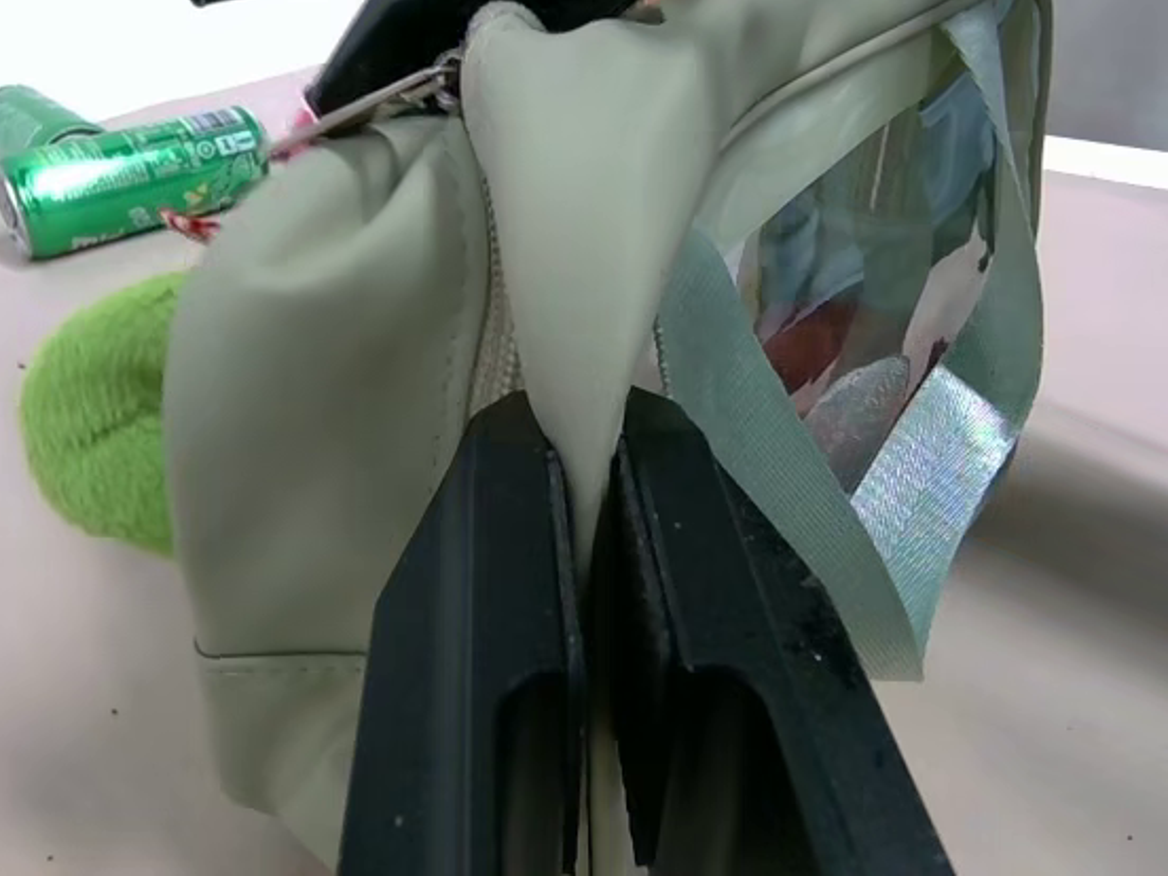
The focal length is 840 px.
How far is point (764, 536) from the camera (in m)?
0.067
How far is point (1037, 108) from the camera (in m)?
0.204
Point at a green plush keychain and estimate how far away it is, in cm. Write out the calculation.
Location: (94, 379)
Edge pixels: (92, 532), (103, 302)
Span in the image = √((103 - 92)² + (532 - 302)²) = 230 px
Actual span ≈ 3.4 cm
Distance from the camera = focal length · actual span / span in the image = 840 · 3.4 / 230 = 12.4 cm
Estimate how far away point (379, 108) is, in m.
0.119
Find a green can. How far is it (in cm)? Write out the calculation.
Location: (79, 193)
Edge pixels: (3, 213), (262, 142)
Span in the image = √((262 - 3)² + (213 - 142)²) = 269 px
Actual span ≈ 14.0 cm
Distance from the camera = focal length · actual span / span in the image = 840 · 14.0 / 269 = 43.7 cm
